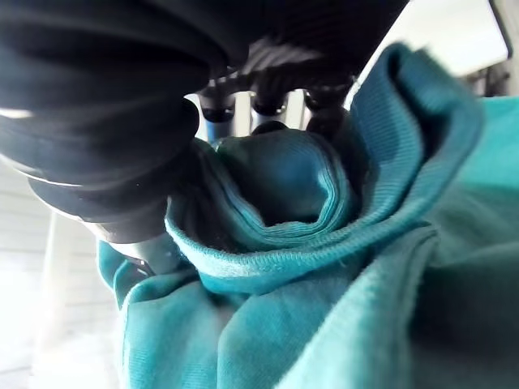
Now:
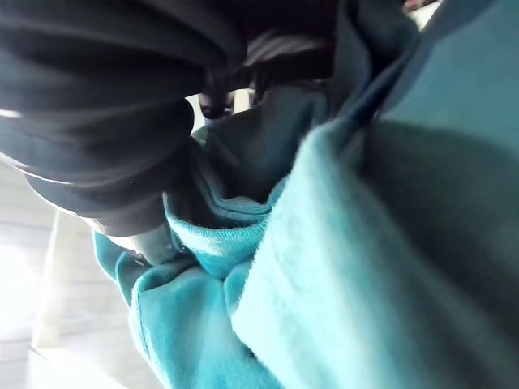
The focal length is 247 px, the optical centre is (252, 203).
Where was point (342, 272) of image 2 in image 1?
out of view
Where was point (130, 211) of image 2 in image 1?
on the gripper
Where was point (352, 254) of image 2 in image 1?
out of view
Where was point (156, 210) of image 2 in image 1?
on the gripper
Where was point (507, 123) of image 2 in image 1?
out of view
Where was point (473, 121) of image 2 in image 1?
out of view
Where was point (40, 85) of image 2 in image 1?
on the gripper
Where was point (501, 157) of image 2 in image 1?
out of view
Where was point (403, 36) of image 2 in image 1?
on the gripper
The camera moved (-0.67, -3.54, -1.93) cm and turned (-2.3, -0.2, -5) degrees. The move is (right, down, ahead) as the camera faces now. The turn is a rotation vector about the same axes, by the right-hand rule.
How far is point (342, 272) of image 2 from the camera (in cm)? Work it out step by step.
Match in image 1: out of view, so can't triangulate
Depth by eye ≈ 3.7 cm
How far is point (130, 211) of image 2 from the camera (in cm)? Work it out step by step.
Match in image 1: it moves with the camera, so can't triangulate
Depth by eye ≈ 6.4 cm
